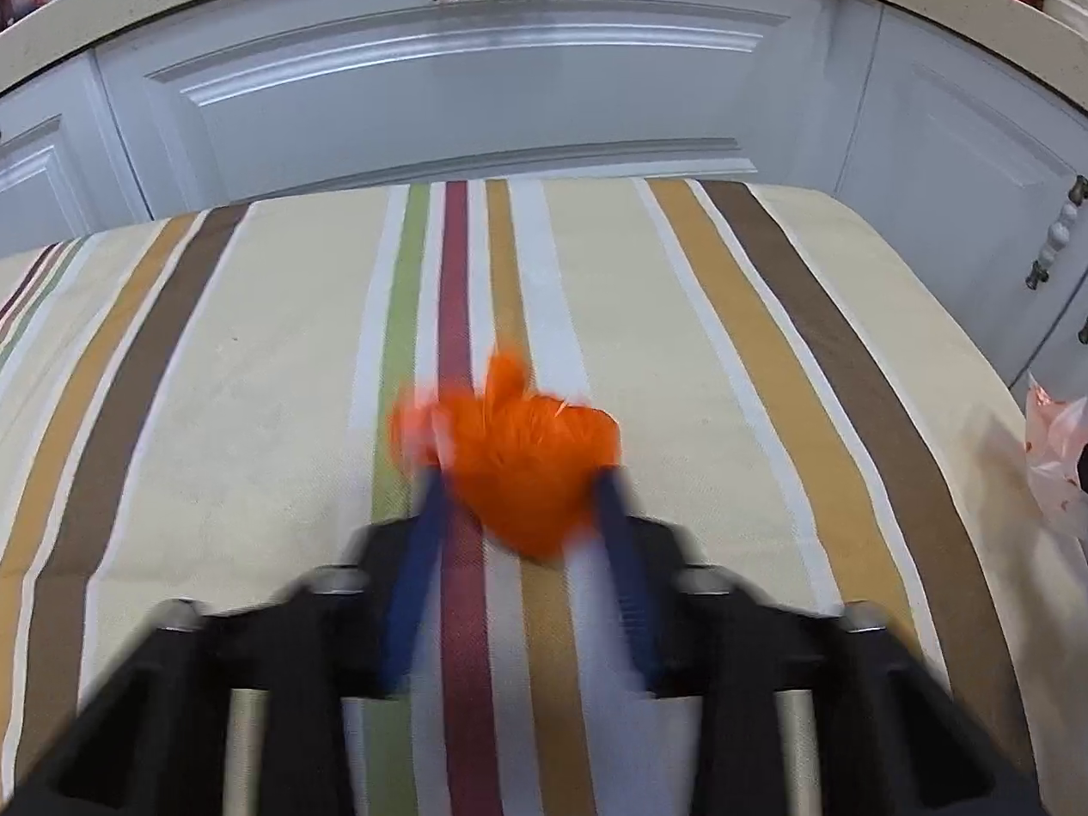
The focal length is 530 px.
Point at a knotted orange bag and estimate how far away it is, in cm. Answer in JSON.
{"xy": [520, 453], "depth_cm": 11.6}
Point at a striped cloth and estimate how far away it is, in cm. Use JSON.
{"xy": [94, 430], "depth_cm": 15.8}
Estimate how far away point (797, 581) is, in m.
0.123
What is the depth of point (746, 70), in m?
0.501
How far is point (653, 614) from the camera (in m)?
0.074
